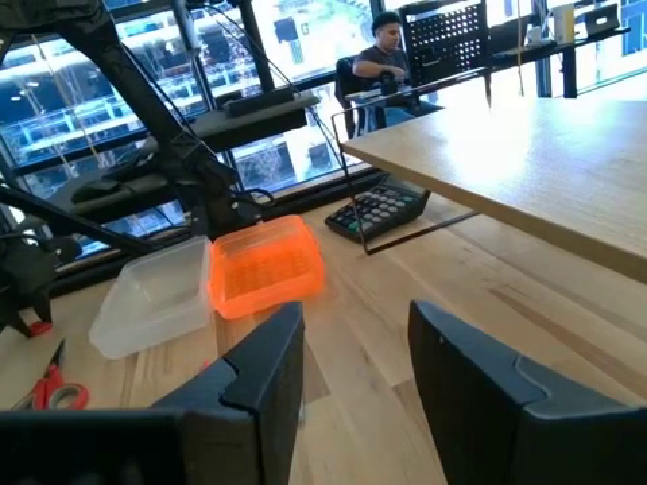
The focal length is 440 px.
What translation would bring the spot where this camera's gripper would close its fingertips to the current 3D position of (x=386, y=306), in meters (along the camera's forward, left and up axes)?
(0.330, -0.053, -0.046)

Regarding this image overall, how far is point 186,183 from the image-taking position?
2.321 feet

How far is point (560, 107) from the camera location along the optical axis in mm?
387

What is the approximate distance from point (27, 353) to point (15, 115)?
11.730ft

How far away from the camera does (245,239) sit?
0.663 m

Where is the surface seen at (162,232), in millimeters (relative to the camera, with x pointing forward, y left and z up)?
(830, 308, 19)

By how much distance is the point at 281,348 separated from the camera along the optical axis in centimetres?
7.7

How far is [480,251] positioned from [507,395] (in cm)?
45.7

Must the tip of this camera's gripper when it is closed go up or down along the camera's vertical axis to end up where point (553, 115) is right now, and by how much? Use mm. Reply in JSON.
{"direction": "up", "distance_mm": 127}

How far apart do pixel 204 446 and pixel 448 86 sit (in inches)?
95.01

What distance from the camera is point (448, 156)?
344 mm

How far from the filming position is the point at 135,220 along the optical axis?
3.483ft

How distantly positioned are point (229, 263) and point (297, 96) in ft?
2.179

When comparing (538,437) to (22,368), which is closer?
(538,437)

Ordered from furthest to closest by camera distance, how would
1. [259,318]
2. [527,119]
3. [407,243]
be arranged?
[407,243]
[259,318]
[527,119]

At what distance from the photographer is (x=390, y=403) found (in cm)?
32.6

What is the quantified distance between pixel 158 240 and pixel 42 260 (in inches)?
10.01

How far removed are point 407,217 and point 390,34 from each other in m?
1.900

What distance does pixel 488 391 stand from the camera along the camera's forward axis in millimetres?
66

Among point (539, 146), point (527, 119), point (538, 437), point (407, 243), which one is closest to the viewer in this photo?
point (538, 437)

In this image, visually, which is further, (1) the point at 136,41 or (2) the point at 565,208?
(1) the point at 136,41

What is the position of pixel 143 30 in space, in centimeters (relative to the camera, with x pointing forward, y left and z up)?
(325.1, 135.4, 159.7)

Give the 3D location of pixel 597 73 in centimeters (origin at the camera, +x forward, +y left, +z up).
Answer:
(355.0, -223.9, 138.1)

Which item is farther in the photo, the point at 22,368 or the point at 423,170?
the point at 22,368

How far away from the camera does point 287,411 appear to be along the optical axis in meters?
0.080

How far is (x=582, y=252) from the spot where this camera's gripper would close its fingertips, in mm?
135

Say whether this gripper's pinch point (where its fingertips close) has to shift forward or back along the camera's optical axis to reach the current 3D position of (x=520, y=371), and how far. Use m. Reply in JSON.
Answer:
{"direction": "back", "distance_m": 0.041}
